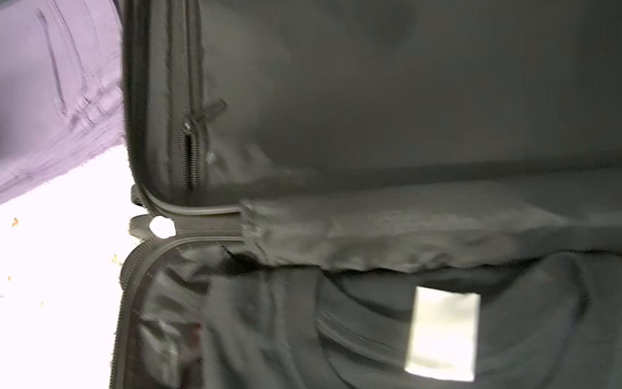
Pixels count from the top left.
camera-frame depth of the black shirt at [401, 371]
21.8 centimetres
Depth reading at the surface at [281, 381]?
21.8 centimetres
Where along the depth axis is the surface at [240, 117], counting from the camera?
26.0 centimetres
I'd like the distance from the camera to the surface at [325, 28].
28.0 centimetres
